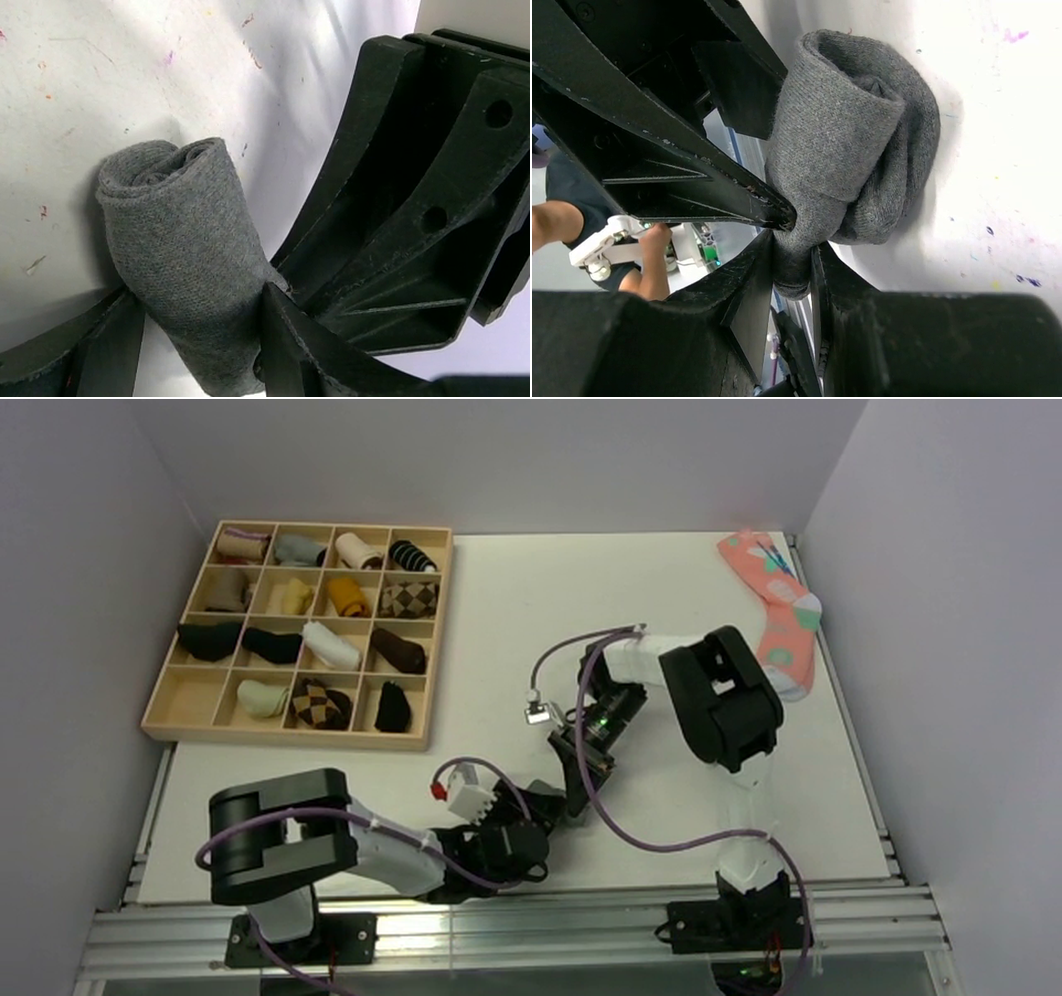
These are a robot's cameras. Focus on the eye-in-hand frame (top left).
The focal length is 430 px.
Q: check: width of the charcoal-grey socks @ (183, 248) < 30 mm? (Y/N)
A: N
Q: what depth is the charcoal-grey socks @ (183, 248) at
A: 117 mm
